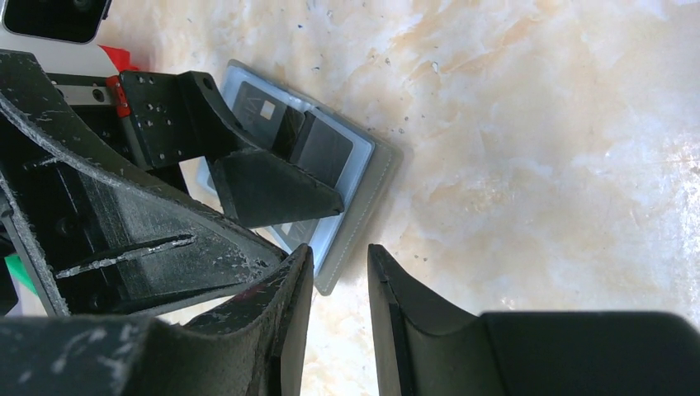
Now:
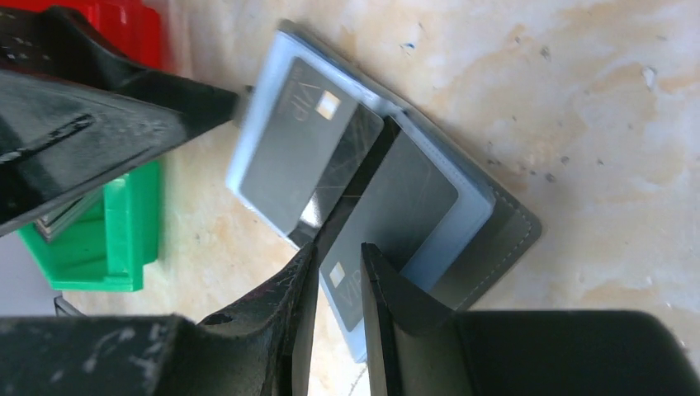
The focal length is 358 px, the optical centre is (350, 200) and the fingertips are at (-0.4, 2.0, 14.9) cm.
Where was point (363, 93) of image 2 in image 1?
[290, 99]
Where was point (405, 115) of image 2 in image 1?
[318, 109]
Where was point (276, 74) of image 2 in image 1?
[232, 92]
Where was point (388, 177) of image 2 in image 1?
[308, 146]
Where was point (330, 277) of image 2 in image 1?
[281, 229]
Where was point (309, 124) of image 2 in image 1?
[255, 125]
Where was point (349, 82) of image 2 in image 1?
[281, 94]
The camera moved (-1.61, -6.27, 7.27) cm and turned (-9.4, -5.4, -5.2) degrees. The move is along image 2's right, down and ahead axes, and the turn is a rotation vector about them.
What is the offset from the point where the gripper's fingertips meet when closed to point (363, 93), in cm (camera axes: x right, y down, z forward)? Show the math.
In image 1: (290, 99)
Lens distortion: small
Without the rotation = (290, 99) rotated by (9.4, 5.4, 5.2) degrees = (334, 30)
Disparity in y = 30 − 93 = -63 px
Pixels from centre = 30 − 200 = -170 px
Depth = (focal length × move down − pixels from centre × move ahead) / disparity = (358 × (-6.27) − (-170) × 7.27) / (-63) = (-2244.66 − (-1235.9)) / (-63) = -1008.76 / (-63) = 16.0 cm
Right of the camera = (x − centre x) × depth / focal length = (363 − 350) × 16.0 / 358 = 0.6 cm
Down from the camera = (y − centre y) × depth / focal length = (93 − 200) × 16.0 / 358 = -4.8 cm
Offset = (right, down, depth) − fingertips = (0.6, -4.8, 16.0) − (-0.4, 2.0, 14.9) = (1.0, -6.8, 1.1) cm
Would closing now pinch that exact spot? no
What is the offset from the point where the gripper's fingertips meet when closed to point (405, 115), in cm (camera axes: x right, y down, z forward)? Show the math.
In image 1: (318, 109)
Lens distortion: small
Without the rotation = (318, 109) rotated by (9.4, 5.4, 5.2) degrees = (363, 42)
Disparity in y = 42 − 115 = -73 px
Pixels from centre = 42 − 200 = -158 px
Depth = (focal length × move down − pixels from centre × move ahead) / disparity = (358 × (-6.27) − (-158) × 7.27) / (-73) = (-2244.66 − (-1148.66)) / (-73) = -1096 / (-73) = 15.0 cm
Right of the camera = (x − centre x) × depth / focal length = (405 − 350) × 15.0 / 358 = 2.3 cm
Down from the camera = (y − centre y) × depth / focal length = (115 − 200) × 15.0 / 358 = -3.6 cm
Offset = (right, down, depth) − fingertips = (2.3, -3.6, 15.0) − (-0.4, 2.0, 14.9) = (2.7, -5.6, 0.1) cm
Would closing now pinch that exact spot? no
